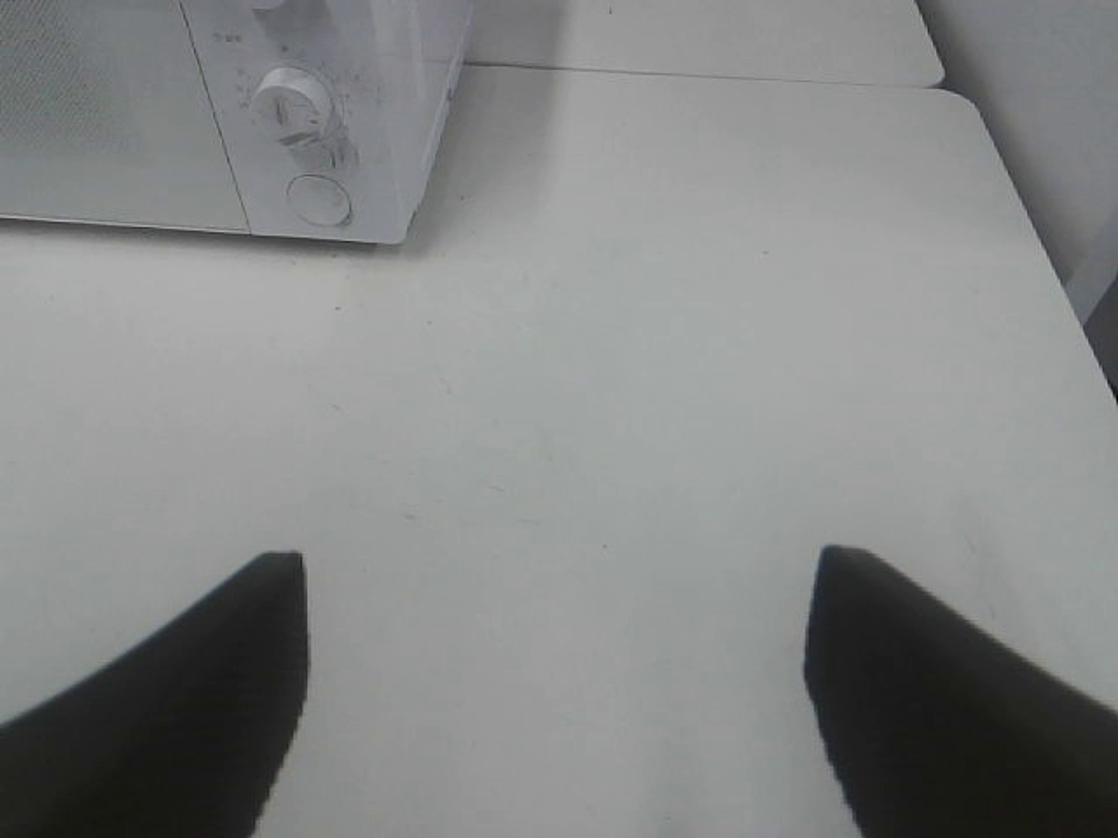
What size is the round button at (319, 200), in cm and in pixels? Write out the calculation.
Physical size ≈ 3.6 cm
Edges: (289, 200), (350, 200)
Apparent size = 350 - 289 = 61 px
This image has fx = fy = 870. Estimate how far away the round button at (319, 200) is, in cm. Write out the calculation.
Depth = focal length * physical size / apparent size = 870 * 3.6 / 61 = 51.3 cm
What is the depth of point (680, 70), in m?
0.705
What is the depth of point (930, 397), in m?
0.476
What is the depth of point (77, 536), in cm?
40.7
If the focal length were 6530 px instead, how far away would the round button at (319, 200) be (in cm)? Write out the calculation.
Depth = focal length * physical size / apparent size = 6530 * 3.6 / 61 = 385.4 cm
